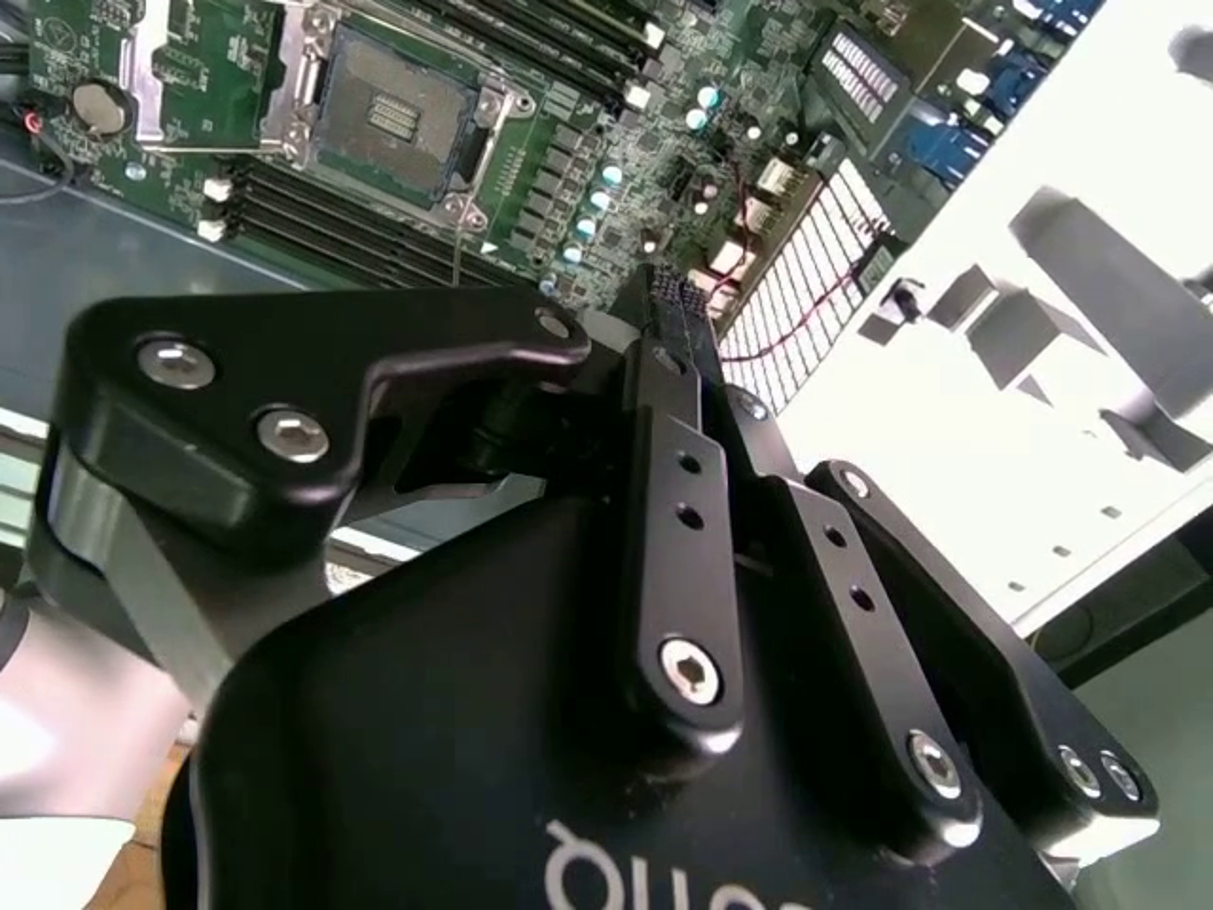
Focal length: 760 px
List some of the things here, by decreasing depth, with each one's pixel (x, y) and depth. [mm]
white metal panel: [1037, 505], 465 mm
green motherboard: [560, 146], 316 mm

